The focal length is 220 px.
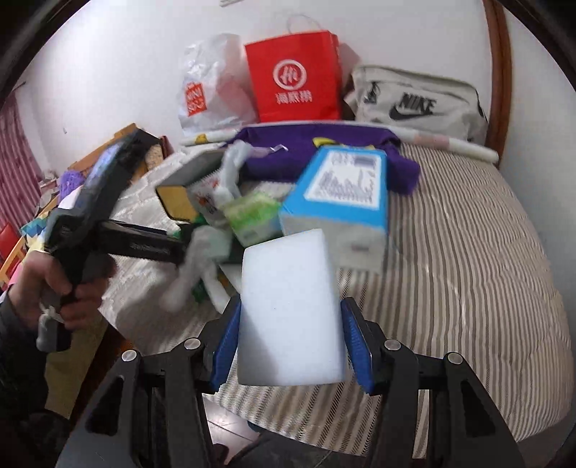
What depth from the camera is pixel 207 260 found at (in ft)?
0.652

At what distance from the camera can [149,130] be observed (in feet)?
2.651

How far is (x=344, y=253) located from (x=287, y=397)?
127 millimetres

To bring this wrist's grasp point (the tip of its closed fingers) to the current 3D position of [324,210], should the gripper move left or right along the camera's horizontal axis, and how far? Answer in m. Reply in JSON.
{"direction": "right", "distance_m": 0.024}

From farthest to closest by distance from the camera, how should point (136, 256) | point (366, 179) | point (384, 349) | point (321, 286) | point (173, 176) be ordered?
1. point (173, 176)
2. point (366, 179)
3. point (136, 256)
4. point (321, 286)
5. point (384, 349)

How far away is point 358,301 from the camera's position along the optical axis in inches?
7.12

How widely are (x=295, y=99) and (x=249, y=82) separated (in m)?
0.181

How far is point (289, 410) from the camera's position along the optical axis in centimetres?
12.5

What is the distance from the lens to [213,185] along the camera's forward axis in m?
0.260

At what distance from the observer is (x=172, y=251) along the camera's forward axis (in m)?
0.175

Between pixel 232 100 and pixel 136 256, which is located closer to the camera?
pixel 136 256

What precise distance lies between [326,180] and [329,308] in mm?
144

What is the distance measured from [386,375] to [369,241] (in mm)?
121

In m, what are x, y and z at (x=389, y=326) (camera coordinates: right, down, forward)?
(0.079, 0.066, 0.160)

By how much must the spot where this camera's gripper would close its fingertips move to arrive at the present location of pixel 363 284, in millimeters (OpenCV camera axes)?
(63, -1, 62)

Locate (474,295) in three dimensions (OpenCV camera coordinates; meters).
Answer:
(0.177, 0.049, 0.158)

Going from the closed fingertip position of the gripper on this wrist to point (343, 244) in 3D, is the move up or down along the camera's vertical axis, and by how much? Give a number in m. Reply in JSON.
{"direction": "up", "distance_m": 0.037}

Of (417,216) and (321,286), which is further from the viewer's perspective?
(417,216)

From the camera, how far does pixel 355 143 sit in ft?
1.349

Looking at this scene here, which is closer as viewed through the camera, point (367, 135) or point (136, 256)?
point (136, 256)

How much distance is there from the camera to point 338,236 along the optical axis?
178 millimetres

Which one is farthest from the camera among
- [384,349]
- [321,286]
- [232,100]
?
[232,100]

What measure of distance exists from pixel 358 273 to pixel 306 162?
18.5 centimetres

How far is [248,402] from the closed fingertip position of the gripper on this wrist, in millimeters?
86

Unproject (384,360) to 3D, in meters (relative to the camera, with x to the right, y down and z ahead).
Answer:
(0.033, 0.042, 0.068)

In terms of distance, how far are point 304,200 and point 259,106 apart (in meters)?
0.509

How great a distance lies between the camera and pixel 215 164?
0.289m
